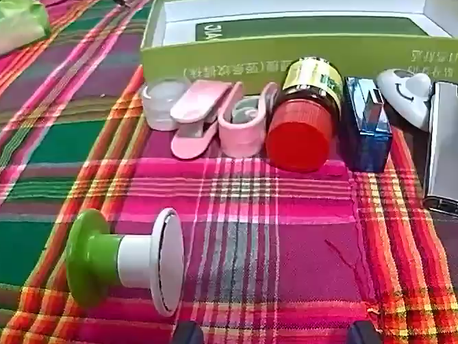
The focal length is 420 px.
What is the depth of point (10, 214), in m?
0.167
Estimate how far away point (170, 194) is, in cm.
17.4
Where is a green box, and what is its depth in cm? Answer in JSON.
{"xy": [231, 29], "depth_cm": 30.2}
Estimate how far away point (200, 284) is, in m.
0.143
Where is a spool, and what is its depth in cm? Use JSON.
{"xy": [101, 261], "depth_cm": 11.9}
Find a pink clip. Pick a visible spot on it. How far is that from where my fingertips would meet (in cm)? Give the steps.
Where the fingertips would meet: at (272, 334), depth ≈ 13.1 cm
Pink clip: at (200, 100), depth ≈ 18.7 cm
Forward = object depth − fingertip depth = 18.7 − 13.1 = 5.6 cm
Right of the fingertips ≈ -3.3 cm
Down from the fingertips ≈ -9.2 cm
Total distance = √(forward² + right² + down²) = √(5.6² + (-3.3)² + (-9.2)²) = 11.3 cm
